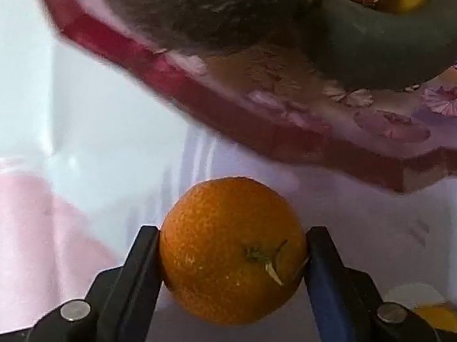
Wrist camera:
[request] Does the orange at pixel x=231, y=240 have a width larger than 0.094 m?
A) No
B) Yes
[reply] A
